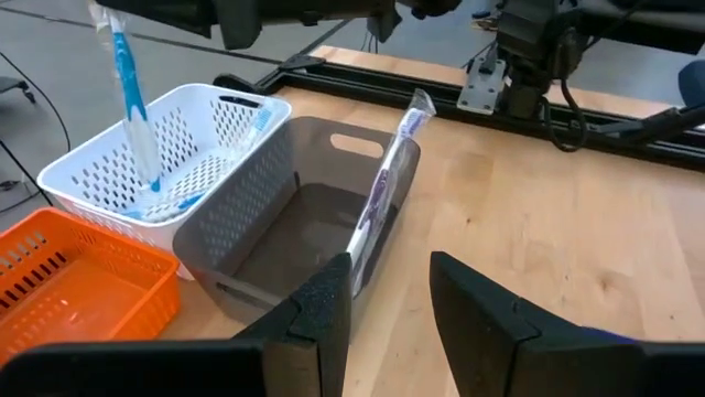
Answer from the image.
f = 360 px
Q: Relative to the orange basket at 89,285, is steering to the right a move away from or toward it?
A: Away from
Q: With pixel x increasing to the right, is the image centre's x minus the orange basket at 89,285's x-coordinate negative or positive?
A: Positive
